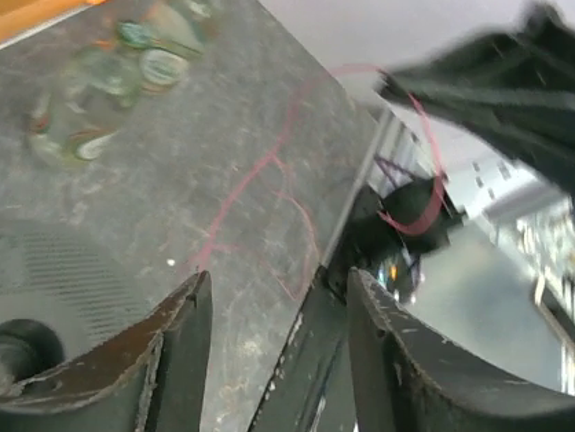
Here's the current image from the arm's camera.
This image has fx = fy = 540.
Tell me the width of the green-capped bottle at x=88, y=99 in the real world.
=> Somewhere near 2.3 in.
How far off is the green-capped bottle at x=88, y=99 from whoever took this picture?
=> About 16.3 in.
